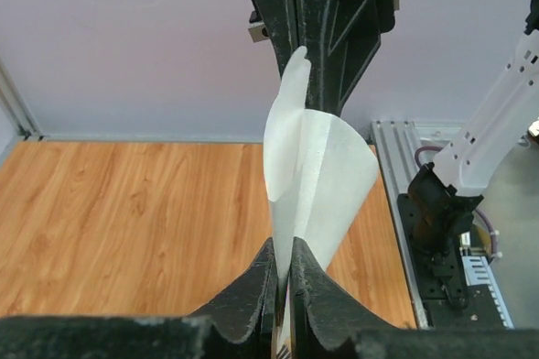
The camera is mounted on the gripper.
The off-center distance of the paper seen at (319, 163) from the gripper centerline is 0.014 m right.
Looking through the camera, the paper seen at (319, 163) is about 0.156 m away.
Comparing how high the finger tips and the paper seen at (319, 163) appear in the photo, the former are lower.
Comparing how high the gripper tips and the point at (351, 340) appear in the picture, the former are higher.
